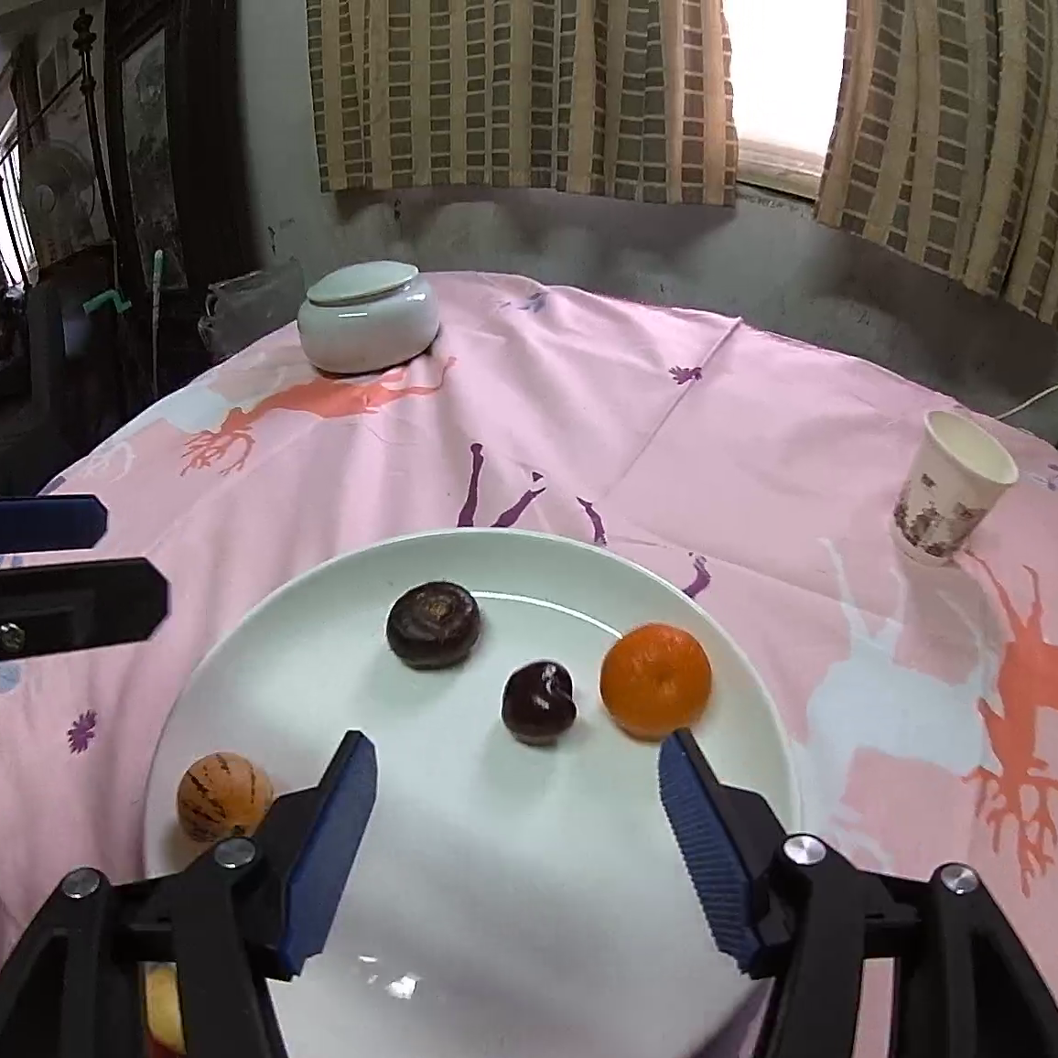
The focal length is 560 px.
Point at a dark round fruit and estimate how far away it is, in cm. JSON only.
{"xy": [434, 625], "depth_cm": 24.8}
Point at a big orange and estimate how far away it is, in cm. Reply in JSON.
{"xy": [657, 671], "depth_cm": 21.1}
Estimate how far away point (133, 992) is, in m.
0.051
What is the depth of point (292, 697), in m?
0.244
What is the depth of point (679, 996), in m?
0.147
